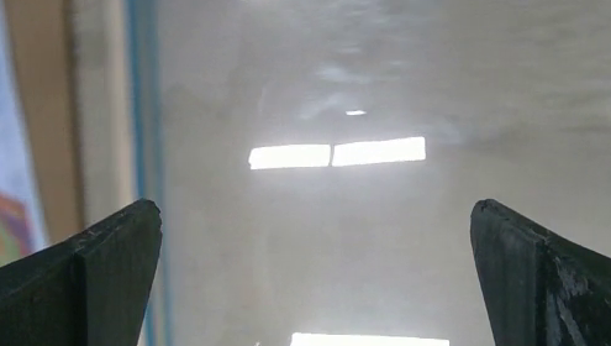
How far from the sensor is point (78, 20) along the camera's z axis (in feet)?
1.259

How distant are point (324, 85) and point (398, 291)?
12.3 centimetres

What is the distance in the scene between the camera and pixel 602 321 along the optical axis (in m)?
0.080

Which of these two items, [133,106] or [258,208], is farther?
[133,106]

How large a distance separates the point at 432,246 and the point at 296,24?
0.483 feet

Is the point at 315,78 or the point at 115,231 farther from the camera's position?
the point at 315,78

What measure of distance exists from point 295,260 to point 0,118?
27.6 cm

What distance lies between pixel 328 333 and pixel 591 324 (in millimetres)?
249

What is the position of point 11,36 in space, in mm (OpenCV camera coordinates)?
(-227, -106, 416)

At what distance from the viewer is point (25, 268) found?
0.097 metres

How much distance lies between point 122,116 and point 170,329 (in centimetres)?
15.0

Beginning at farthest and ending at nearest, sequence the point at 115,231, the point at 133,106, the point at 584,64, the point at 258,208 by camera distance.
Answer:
the point at 133,106, the point at 258,208, the point at 584,64, the point at 115,231

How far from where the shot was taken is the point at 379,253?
302 millimetres

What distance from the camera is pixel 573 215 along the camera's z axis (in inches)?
10.07

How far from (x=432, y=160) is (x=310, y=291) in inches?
4.27

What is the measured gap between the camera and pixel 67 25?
1.276 ft

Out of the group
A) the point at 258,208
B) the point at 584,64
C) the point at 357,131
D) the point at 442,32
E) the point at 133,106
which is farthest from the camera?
the point at 133,106

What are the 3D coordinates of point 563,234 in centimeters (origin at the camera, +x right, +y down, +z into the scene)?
(12.6, 3.0, 25.9)

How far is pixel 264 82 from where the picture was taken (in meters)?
0.323

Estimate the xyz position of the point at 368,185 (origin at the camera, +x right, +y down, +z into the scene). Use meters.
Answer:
(0.035, 0.007, 0.301)

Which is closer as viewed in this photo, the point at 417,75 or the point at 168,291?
the point at 417,75

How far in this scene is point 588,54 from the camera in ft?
0.806

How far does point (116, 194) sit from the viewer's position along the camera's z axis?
0.384m
